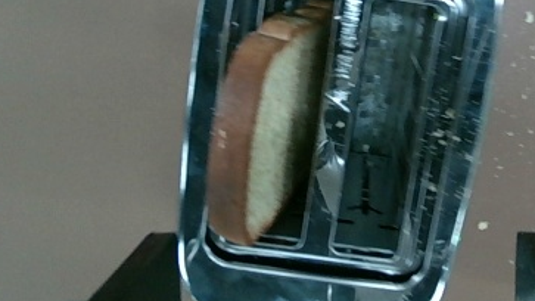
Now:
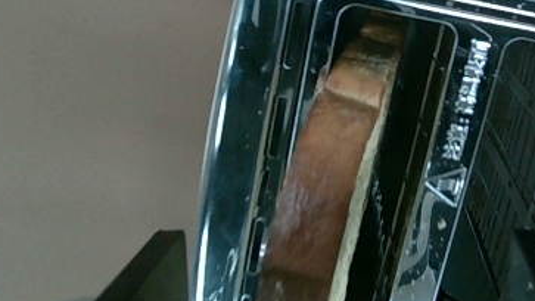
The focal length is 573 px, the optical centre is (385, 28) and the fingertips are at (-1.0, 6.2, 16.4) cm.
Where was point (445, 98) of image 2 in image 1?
[335, 38]
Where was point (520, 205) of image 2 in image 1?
[397, 113]
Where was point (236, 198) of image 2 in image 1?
[206, 109]
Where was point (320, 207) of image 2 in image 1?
[245, 87]
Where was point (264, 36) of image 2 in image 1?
[219, 2]
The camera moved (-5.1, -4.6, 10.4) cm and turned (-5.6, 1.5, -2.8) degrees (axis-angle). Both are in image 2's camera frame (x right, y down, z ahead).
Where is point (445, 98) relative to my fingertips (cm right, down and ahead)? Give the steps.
Same point in image 1: (335, 38)
Lens distortion: small
Corrected for the turn = (335, 38) rotated by (5.6, -1.5, 2.8) degrees = (321, -21)
Disparity in x = 321 - 445 = -124 px
Pixels from centre = 321 - 385 = -64 px
Depth = (focal length × move right - pixels from centre × move ahead) / disparity = (573 × (-5.1) - (-64) × 10.4) / (-124) = (-2922.3 - (-665.6)) / (-124) = -2256.7 / (-124) = 18.2 cm
Right of the camera = (x - centre x) × depth / focal length = (445 - 385) × 18.2 / 573 = 1.9 cm
Down from the camera = (y - centre y) × depth / focal length = (98 - 28) × 18.2 / 573 = 2.2 cm
Offset = (right, down, depth) - fingertips = (1.9, 2.2, 18.2) - (-1.0, 6.2, 16.4) = (2.9, -4.0, 1.8) cm
Would closing now pinch that exact spot? no
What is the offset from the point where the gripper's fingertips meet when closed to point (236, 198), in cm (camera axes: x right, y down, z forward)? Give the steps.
Same point in image 1: (206, 109)
Lens distortion: small
Corrected for the turn = (206, 109) rotated by (5.6, -1.5, 2.8) degrees = (189, 44)
Disparity in y = 44 - 198 = -154 px
Pixels from centre = 44 - 28 = 16 px
Depth = (focal length × move down - pixels from centre × move ahead) / disparity = (573 × (-4.6) - 16 × 10.4) / (-154) = (-2635.8 - 166.4) / (-154) = -2802.2 / (-154) = 18.2 cm
Right of the camera = (x - centre x) × depth / focal length = (236 - 385) × 18.2 / 573 = -4.7 cm
Down from the camera = (y - centre y) × depth / focal length = (198 - 28) × 18.2 / 573 = 5.4 cm
Offset = (right, down, depth) - fingertips = (-4.7, 5.4, 18.2) - (-1.0, 6.2, 16.4) = (-3.7, -0.8, 1.8) cm
Would closing now pinch that exact spot? no
